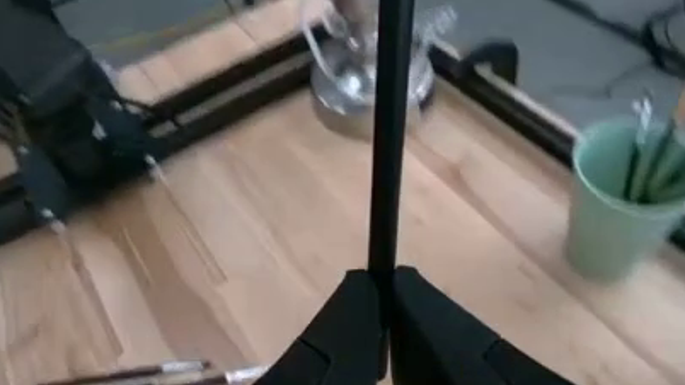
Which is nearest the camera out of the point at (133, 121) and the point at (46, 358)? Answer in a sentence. The point at (46, 358) is nearer.
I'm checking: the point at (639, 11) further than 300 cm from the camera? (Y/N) N
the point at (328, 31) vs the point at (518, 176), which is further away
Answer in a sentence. The point at (328, 31) is further away.
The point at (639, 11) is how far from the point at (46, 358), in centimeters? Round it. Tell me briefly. Best guess: 217 cm.
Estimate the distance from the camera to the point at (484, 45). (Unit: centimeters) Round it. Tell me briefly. Roughly 57 cm from the viewpoint.
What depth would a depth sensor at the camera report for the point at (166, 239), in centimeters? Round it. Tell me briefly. Looks like 51 cm.
